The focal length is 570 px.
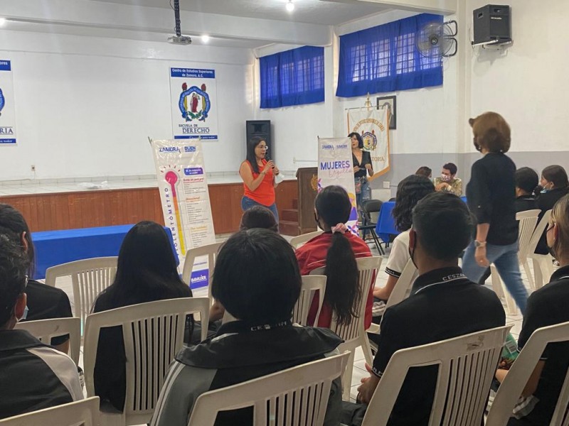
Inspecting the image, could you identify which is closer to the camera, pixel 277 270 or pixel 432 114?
pixel 277 270

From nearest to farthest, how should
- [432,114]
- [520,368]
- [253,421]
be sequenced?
1. [253,421]
2. [520,368]
3. [432,114]

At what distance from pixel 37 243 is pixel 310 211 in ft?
14.6

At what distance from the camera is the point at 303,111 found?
424 inches

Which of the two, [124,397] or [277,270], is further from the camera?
[124,397]

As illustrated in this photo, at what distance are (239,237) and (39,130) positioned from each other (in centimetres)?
954

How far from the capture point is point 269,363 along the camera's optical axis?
1.22 m

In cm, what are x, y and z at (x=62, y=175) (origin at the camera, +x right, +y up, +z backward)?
(-394, 67, -1005)

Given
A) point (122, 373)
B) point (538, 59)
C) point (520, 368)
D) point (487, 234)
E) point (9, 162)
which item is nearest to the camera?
point (520, 368)

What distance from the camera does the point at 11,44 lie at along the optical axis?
948 centimetres

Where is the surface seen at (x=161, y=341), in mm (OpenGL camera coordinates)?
(-433, -456, -2004)

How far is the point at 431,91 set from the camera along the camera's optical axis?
26.4 ft

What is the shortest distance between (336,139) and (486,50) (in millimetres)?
2370

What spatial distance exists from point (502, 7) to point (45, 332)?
6.59m

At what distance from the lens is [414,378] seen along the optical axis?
1.49 meters

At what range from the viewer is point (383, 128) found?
8750 millimetres

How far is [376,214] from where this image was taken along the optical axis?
7656 mm

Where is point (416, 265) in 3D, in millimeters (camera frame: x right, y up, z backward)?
(410, -163, -1764)

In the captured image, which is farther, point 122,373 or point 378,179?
point 378,179

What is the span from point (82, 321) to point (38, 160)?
7.54 meters

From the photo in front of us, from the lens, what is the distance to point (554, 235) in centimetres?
179

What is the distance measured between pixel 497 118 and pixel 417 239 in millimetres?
1904

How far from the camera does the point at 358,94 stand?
925 cm
